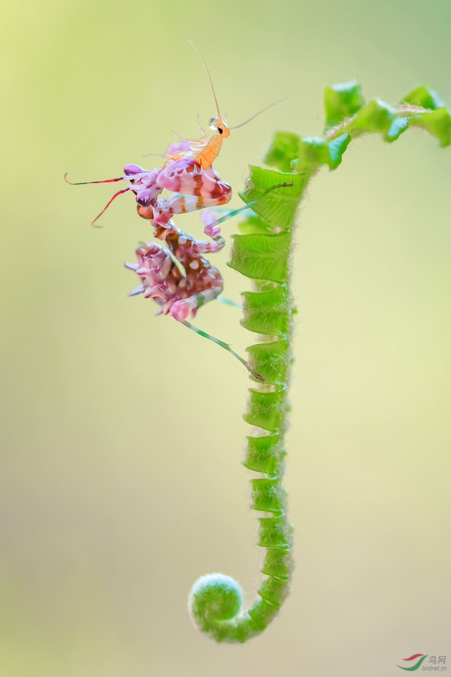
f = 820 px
Tell me the distance from the viewpoint to the green leaflet at pixel (261, 255). Answer in cm.
=> 10.7 centimetres
Let me know the depth of the pink and white mantis body. Answer in cm.
=> 10.9 centimetres
Checking: how far is the spot at pixel (204, 155) from my camera right now, in cm?
=> 11.2 centimetres
how far the green leaflet at pixel (261, 255) from the pink and white mantis body at pixel (174, 181)
Answer in cm.
=> 1.6 centimetres
Say the depth of the spot at pixel (284, 574). Answer in cm.
=> 11.3 centimetres
Please report the distance between the lens and the spot at pixel (172, 170). Answer in cm.
=> 11.0 centimetres
